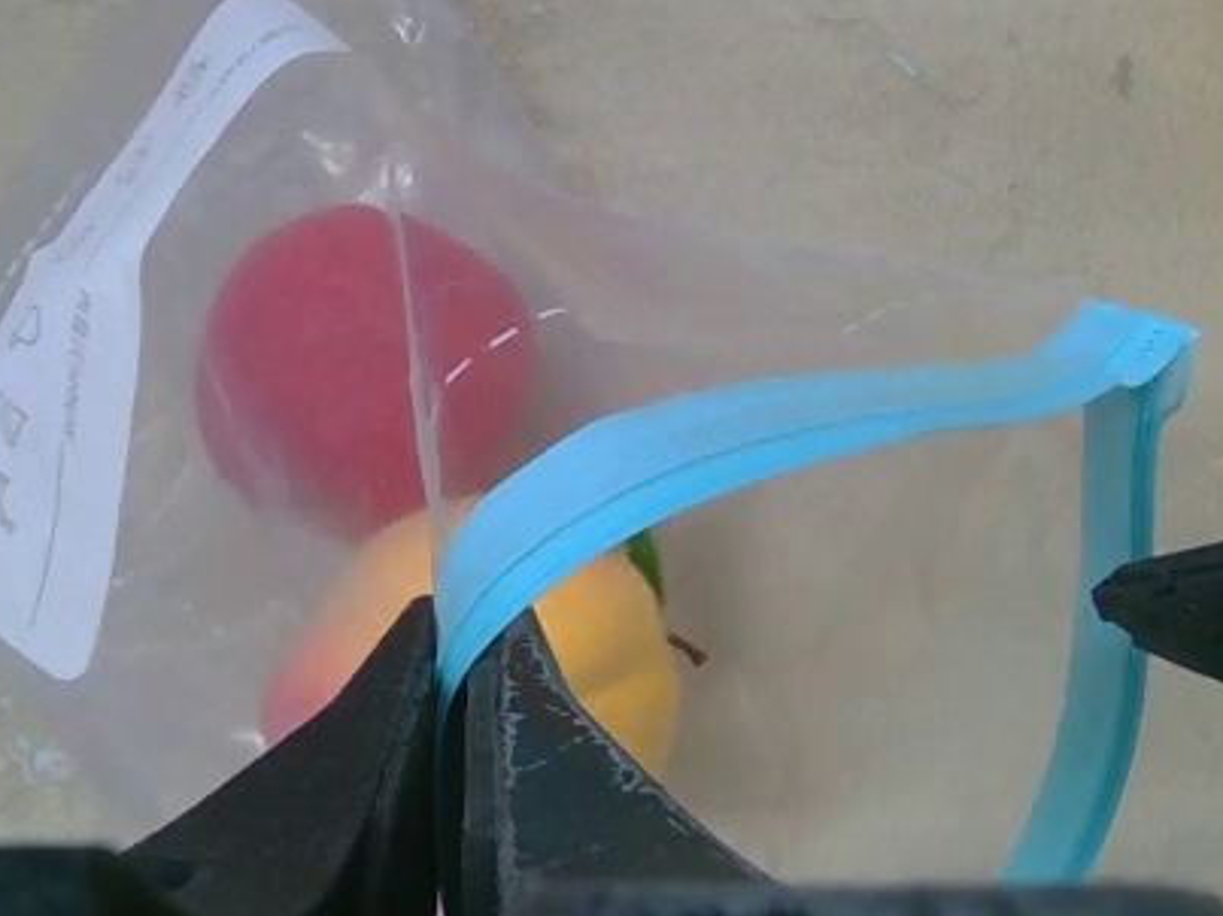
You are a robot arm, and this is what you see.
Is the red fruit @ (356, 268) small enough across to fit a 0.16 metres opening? yep
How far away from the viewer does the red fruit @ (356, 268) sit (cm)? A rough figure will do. 29 centimetres
